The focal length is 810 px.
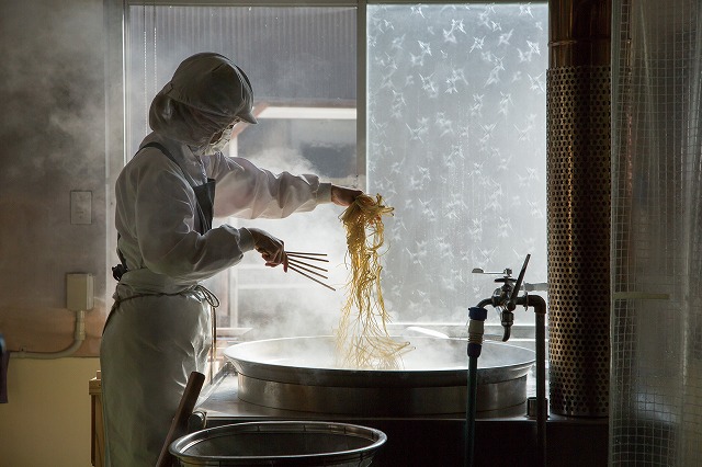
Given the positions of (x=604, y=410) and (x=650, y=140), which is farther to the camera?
(x=604, y=410)

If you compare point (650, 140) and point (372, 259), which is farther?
point (372, 259)

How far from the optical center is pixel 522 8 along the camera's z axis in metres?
4.01

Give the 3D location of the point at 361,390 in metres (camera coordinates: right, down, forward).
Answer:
(0.03, 0.43, 2.18)

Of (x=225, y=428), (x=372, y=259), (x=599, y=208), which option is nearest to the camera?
(x=225, y=428)

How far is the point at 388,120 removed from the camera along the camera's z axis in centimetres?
405

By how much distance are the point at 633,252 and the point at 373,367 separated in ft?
3.58

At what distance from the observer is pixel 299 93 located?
13.4 ft

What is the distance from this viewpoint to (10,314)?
405 cm

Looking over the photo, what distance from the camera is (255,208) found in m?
2.88

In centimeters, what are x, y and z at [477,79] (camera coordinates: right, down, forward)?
(63, -77, 402)

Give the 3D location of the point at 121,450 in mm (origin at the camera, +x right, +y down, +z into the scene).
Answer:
(-694, 654, 2439)

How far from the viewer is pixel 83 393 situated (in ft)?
13.4

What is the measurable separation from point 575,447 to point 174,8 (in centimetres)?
293

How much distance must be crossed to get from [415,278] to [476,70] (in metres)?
1.08

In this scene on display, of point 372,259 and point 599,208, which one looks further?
point 372,259

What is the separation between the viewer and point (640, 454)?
74.6 inches

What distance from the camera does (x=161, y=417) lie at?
7.84 ft

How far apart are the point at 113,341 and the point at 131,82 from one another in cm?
199

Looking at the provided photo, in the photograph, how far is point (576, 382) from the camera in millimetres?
2256

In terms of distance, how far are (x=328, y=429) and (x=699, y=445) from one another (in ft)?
2.70

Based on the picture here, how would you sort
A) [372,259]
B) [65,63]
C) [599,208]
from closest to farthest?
[599,208]
[372,259]
[65,63]

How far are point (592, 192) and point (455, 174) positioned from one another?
1.82 metres
